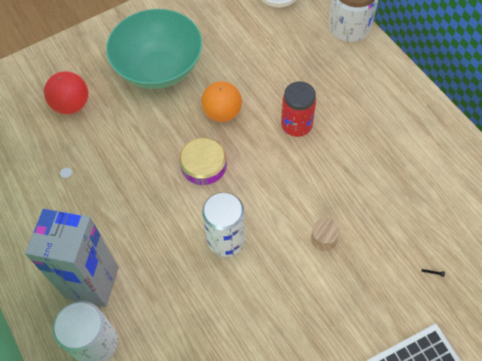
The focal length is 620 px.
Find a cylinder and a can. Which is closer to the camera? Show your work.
Cylinder: at (324, 235), depth ≈ 103.0 cm
Can: at (85, 332), depth ≈ 88.6 cm
Depths: 88.6 < 103.0
Closer: can
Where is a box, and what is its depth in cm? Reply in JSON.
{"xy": [73, 256], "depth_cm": 84.0}
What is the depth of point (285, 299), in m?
1.016
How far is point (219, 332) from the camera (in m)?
0.993
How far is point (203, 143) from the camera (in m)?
1.121
